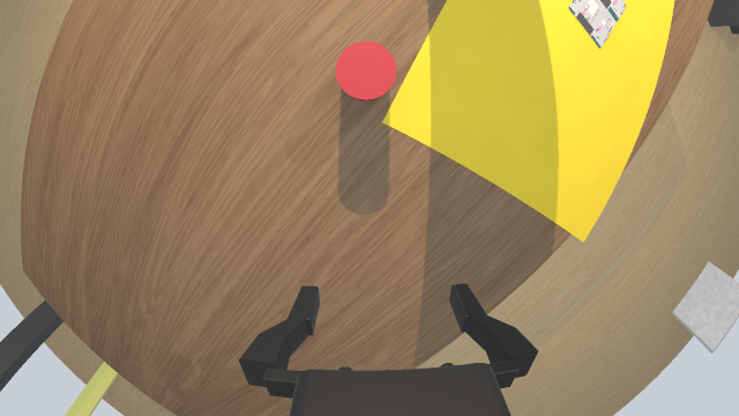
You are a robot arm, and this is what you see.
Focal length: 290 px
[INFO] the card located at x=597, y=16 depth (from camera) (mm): 184
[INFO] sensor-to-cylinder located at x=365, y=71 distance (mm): 168
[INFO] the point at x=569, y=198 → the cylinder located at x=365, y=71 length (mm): 235
